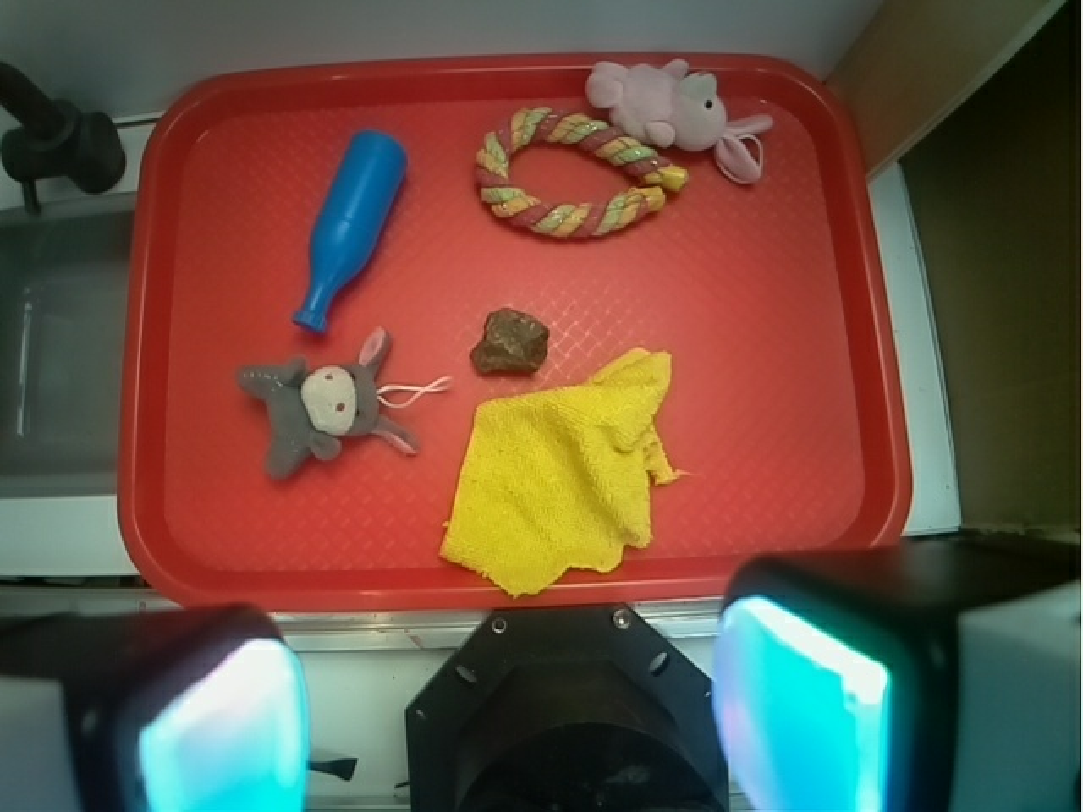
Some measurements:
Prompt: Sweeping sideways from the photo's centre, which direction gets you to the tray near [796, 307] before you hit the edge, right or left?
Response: Right

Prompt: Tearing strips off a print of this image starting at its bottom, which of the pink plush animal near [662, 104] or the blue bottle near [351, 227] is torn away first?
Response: The blue bottle

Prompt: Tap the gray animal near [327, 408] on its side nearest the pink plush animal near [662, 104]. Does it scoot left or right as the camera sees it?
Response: Left

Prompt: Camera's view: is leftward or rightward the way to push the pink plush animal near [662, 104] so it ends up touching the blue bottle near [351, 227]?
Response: Leftward

